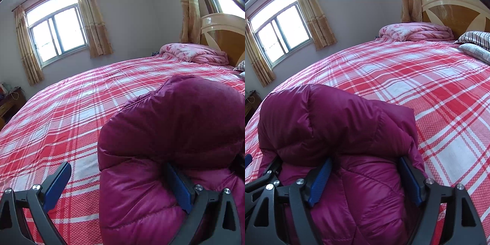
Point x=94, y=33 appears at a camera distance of 133.6 centimetres.
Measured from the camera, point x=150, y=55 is 173.3 centimetres away.
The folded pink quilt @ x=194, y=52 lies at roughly 59.7 centimetres from the camera.
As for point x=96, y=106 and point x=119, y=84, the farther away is point x=119, y=84.
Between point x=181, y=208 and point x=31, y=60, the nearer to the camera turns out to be point x=181, y=208.
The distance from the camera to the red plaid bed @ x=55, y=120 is 30.6 centimetres.
